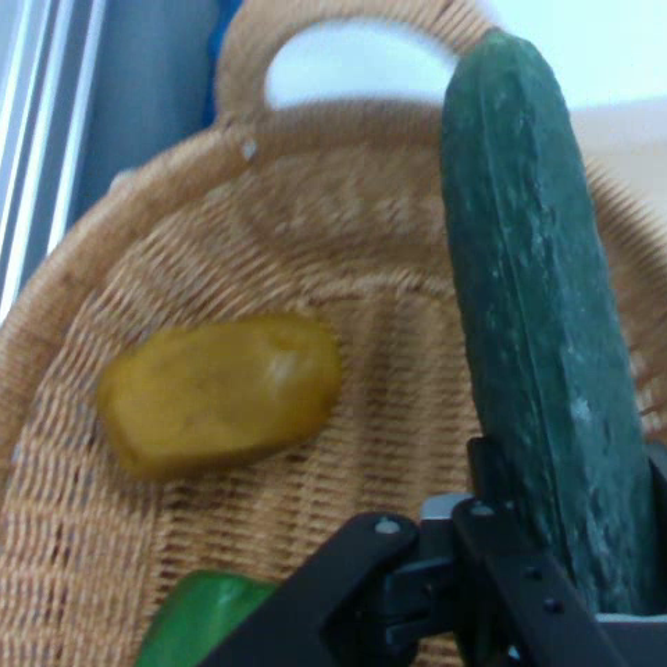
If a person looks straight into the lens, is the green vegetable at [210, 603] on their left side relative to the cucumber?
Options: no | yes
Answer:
no
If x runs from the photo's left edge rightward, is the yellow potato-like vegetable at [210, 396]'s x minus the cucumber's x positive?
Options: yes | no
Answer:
no
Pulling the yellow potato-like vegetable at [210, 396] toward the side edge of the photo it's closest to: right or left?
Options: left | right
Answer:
left
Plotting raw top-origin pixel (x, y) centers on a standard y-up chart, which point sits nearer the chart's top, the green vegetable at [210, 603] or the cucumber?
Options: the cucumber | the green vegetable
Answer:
the green vegetable
